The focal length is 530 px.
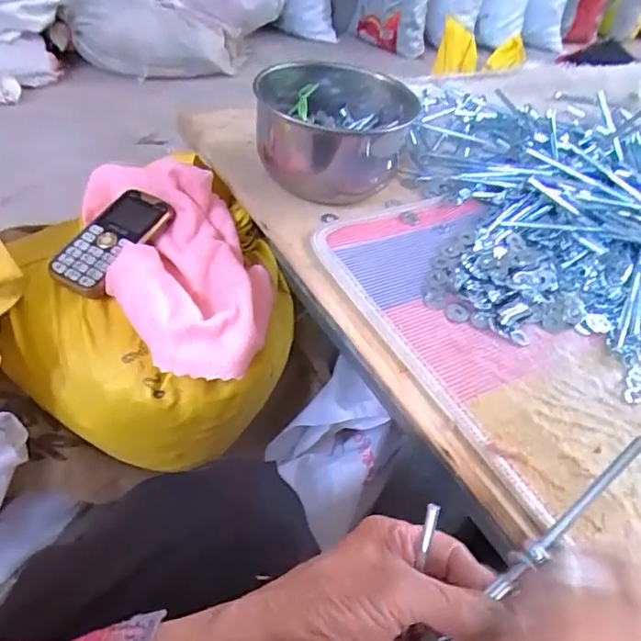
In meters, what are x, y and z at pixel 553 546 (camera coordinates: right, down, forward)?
(0.117, 0.114, 0.268)

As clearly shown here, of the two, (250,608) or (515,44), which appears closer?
(250,608)

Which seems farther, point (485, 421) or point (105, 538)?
point (485, 421)

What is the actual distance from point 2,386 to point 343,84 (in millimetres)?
479

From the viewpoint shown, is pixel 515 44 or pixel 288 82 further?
pixel 515 44

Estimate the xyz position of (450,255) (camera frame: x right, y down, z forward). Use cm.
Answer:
(12.6, -6.3, 51.8)

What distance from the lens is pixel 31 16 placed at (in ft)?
4.474

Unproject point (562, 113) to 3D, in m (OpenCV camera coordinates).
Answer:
(0.409, -0.350, 0.904)

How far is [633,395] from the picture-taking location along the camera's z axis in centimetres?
42.3

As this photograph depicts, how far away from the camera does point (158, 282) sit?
0.478 meters

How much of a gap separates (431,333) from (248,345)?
0.160 metres

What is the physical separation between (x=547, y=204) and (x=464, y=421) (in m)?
0.321

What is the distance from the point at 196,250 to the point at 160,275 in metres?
0.069

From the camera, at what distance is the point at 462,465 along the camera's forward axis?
0.367m

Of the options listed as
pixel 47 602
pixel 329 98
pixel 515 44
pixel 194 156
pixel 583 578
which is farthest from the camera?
pixel 515 44

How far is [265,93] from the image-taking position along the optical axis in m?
0.579

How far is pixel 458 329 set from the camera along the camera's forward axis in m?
0.447

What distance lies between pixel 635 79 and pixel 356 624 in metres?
1.126

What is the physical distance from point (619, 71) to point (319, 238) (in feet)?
2.958

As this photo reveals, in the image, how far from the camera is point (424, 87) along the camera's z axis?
0.870 meters

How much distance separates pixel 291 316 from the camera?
0.568 meters

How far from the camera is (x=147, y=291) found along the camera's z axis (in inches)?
18.71

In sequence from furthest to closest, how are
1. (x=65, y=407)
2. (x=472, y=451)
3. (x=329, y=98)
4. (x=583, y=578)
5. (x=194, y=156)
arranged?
(x=329, y=98) → (x=194, y=156) → (x=65, y=407) → (x=472, y=451) → (x=583, y=578)
